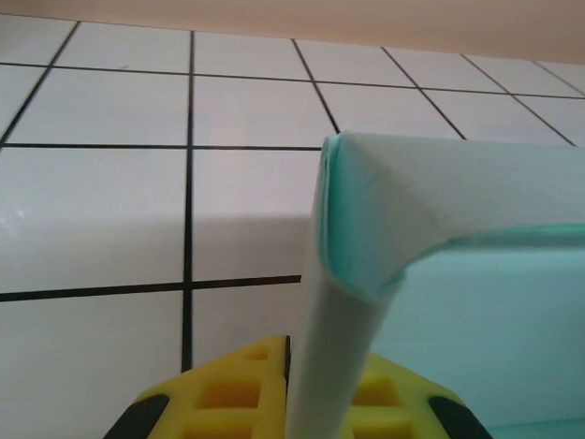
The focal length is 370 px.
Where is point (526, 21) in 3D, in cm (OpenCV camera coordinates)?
(28.7, -24.4, 45.1)

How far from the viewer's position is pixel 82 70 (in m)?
0.270

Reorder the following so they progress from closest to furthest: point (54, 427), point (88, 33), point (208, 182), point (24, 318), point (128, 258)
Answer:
point (54, 427), point (24, 318), point (128, 258), point (208, 182), point (88, 33)

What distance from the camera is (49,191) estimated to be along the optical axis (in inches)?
7.05

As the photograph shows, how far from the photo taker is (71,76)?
0.857 ft

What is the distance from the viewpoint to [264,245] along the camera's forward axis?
0.174m

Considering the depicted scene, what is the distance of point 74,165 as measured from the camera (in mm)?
196

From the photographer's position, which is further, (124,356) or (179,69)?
(179,69)

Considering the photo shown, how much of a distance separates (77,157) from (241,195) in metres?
0.093

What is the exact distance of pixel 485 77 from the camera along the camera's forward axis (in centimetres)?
38.0

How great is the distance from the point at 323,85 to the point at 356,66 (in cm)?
6.1

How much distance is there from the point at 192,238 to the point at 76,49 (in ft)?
0.749

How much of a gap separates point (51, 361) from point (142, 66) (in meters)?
0.237

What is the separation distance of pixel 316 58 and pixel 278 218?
0.734 feet

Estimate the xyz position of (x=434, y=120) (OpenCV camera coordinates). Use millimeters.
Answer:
(113, -79, 293)

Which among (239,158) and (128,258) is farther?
(239,158)

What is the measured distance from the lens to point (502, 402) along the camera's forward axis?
0.116 metres

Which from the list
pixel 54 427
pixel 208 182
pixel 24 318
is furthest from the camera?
pixel 208 182

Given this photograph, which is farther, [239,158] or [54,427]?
[239,158]

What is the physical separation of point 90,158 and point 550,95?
420mm

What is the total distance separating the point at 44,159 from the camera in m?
0.195

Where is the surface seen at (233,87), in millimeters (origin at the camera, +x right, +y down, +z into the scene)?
(-45, -101, 284)

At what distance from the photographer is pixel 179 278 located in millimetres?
155
